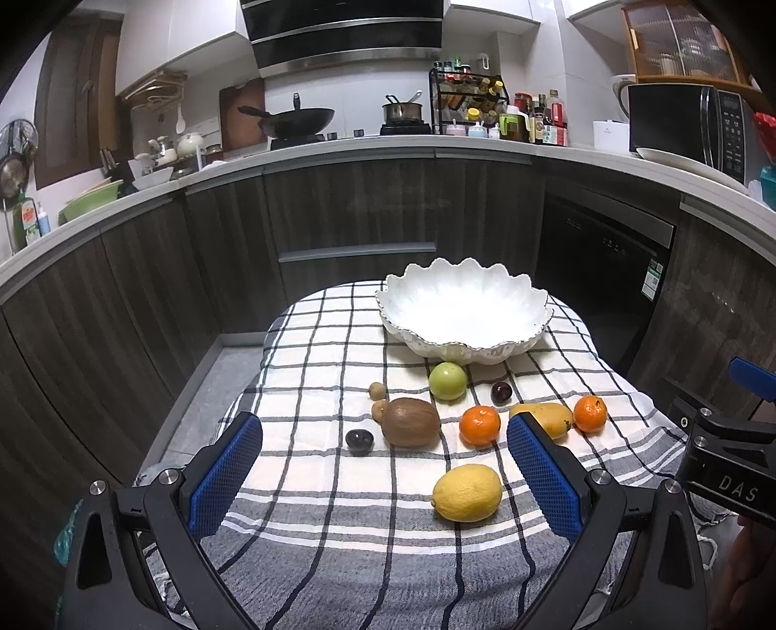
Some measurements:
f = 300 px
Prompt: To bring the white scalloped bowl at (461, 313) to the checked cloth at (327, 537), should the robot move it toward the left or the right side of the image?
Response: left

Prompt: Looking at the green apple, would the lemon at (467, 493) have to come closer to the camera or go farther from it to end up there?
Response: farther

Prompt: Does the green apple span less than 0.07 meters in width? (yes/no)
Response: yes

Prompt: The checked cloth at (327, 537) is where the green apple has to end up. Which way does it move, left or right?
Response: left

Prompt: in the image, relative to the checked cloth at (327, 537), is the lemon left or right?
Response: right

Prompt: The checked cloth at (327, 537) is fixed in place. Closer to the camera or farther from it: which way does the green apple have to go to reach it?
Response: closer

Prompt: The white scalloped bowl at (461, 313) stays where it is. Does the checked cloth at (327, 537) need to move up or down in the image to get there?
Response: up

